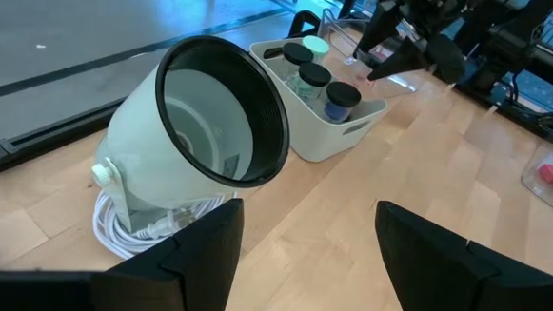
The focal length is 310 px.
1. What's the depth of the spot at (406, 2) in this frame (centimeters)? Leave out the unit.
40.3
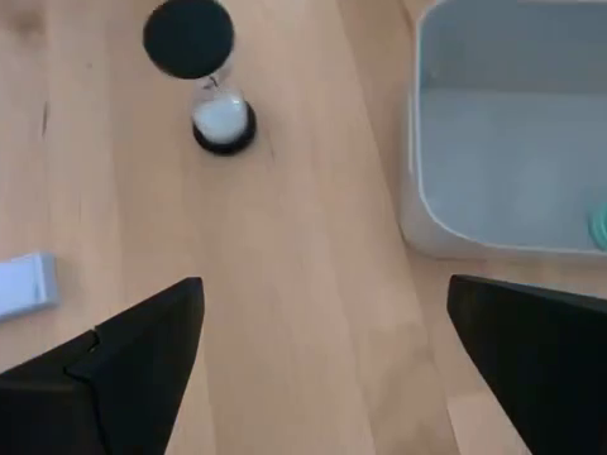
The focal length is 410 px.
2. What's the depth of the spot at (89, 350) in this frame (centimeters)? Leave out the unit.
6.6
